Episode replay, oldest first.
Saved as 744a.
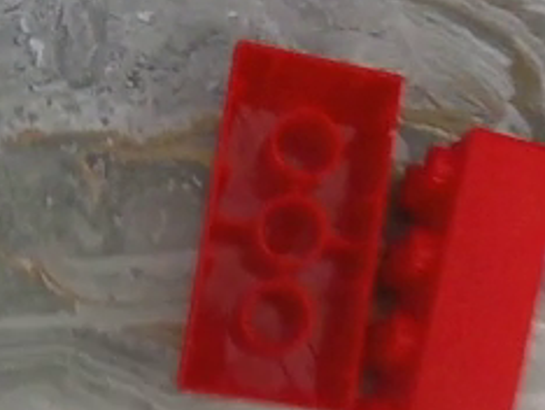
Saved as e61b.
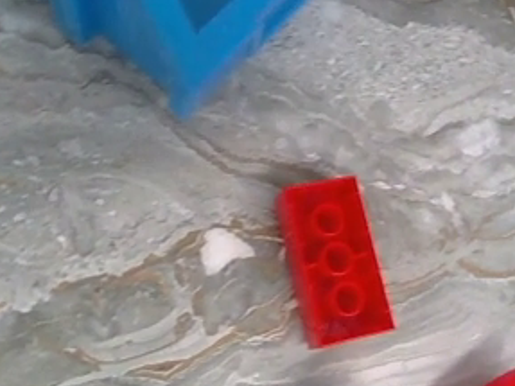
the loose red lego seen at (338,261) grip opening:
0.04 metres.
